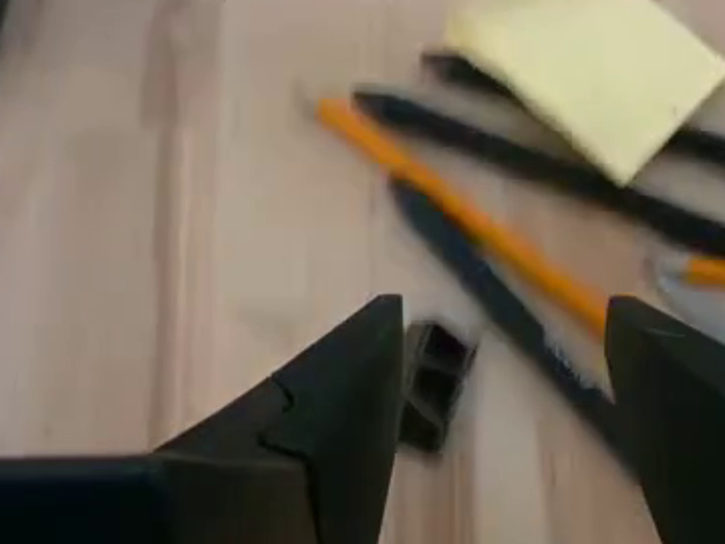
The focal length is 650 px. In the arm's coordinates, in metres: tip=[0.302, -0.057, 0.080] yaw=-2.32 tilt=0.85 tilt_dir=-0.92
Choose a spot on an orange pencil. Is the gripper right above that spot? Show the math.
Orange pencil: at (464, 214)
Going straight down, the gripper lands at: (430, 418)
Gap right in the image ≈ 0.010 m
Gap up in the image ≈ 0.063 m
Image right, in the arm's axes = (cos(yaw), sin(yaw)) = (cos(-2.32), sin(-2.32)) = (-0.681, -0.732)
Image up, in the arm's axes = (-sin(yaw), cos(yaw)) = (0.732, -0.681)
Move = gap right × image right + gap up × image up = 0.010 × (-0.681, -0.732) + 0.063 × (0.732, -0.681) = (0.039, -0.050) m
Target = tip + move = (0.302, -0.057) + (0.039, -0.050) = (0.341, -0.107) m
Distance to move = √(0.039² + (-0.050)²) = 0.063 m
Lined up (within 0.02 m)? 0.063 ≥ 0.02, so no
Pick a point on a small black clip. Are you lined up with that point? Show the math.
Small black clip: at (436, 383)
Going straight down, the gripper lands at: (430, 418)
Gap right in the image ≈ 0.002 m
Gap up in the image ≈ 0.010 m
Image right, in the arm's axes = (cos(yaw), sin(yaw)) = (cos(-2.32), sin(-2.32)) = (-0.681, -0.732)
Image up, in the arm's axes = (-sin(yaw), cos(yaw)) = (0.732, -0.681)
Move = gap right × image right + gap up × image up = 0.002 × (-0.681, -0.732) + 0.010 × (0.732, -0.681) = (0.006, -0.008) m
Target = tip + move = (0.302, -0.057) + (0.006, -0.008) = (0.308, -0.065) m
Distance to move = √(0.006² + (-0.008)²) = 0.010 m
Lined up (within 0.02 m)? 0.010 < 0.02, so yes
